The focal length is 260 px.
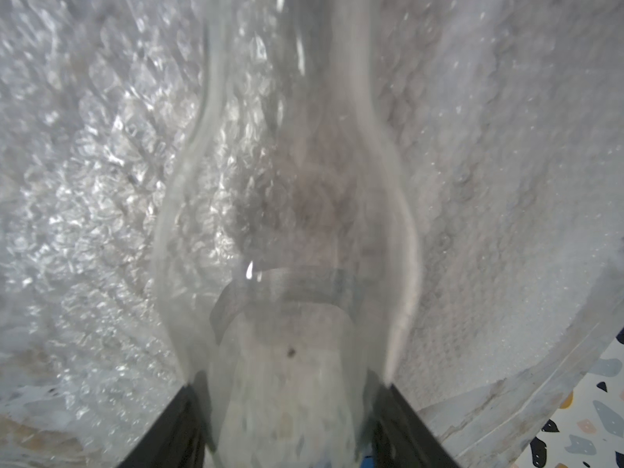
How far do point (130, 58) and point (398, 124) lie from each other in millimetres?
106

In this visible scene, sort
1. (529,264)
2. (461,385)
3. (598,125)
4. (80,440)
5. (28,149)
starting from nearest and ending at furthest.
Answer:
(28,149), (80,440), (598,125), (529,264), (461,385)

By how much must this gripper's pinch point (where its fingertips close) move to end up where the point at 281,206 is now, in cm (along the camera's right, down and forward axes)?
(-0.5, -6.1, 1.8)

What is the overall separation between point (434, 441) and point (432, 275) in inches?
4.88

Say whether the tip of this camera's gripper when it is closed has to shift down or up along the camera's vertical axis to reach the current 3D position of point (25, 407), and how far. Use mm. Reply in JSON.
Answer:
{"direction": "down", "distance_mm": 24}

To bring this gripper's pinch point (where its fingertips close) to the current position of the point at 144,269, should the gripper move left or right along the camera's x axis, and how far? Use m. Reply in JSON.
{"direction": "left", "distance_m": 0.062}

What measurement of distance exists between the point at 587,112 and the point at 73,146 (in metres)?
0.258

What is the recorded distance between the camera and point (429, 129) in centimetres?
13.1

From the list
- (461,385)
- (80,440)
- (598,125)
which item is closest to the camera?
(80,440)

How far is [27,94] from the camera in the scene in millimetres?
70

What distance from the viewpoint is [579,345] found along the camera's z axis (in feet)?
1.123

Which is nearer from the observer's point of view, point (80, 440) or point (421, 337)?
point (80, 440)

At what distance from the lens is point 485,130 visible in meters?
0.144

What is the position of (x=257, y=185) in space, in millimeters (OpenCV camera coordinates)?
(-23, -19, 106)

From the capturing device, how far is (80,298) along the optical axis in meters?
0.099

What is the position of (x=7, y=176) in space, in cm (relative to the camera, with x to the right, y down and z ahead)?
(-9.8, -1.7, 7.5)

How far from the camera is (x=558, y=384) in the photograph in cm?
37.8

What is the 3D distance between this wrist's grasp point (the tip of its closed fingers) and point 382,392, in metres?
0.032

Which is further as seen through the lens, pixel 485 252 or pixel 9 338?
pixel 485 252

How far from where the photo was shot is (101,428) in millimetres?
129

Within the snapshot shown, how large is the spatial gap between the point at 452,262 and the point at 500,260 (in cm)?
4.6

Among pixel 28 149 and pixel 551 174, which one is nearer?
pixel 28 149

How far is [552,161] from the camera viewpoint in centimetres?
17.5

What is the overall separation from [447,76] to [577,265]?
22.8 cm

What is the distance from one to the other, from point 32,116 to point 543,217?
27.6cm

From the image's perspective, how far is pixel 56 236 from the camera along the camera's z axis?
0.087 meters

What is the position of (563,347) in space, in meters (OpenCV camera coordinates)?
(0.281, 0.119, 0.323)
